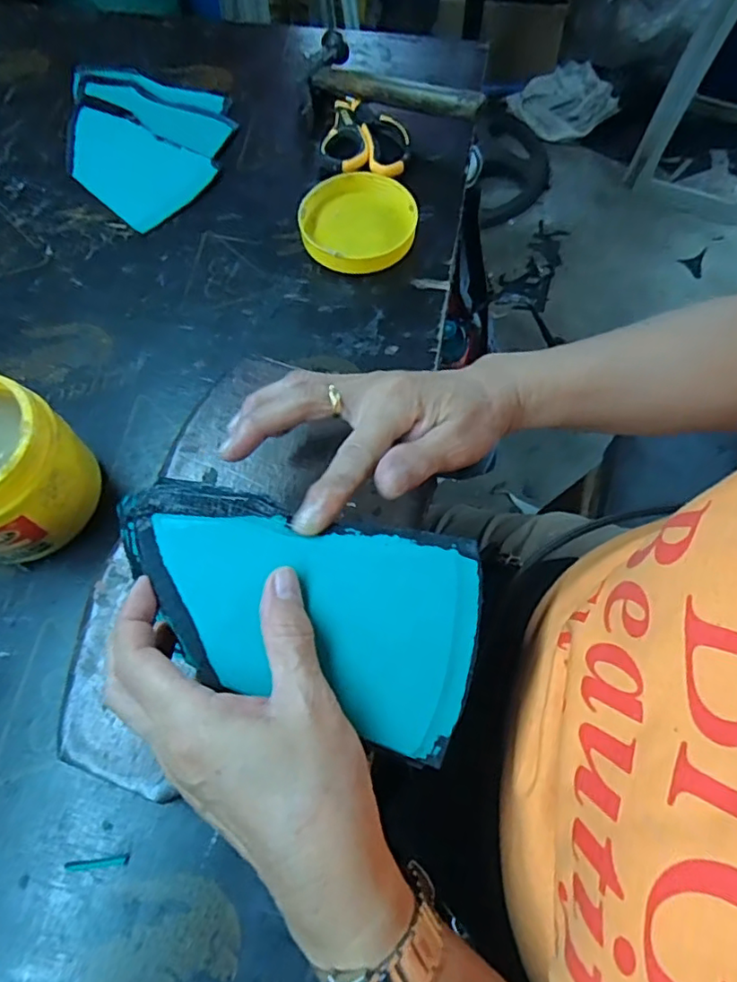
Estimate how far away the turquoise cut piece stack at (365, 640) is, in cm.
26.8
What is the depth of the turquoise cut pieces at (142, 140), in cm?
54.4
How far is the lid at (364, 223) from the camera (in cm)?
47.4
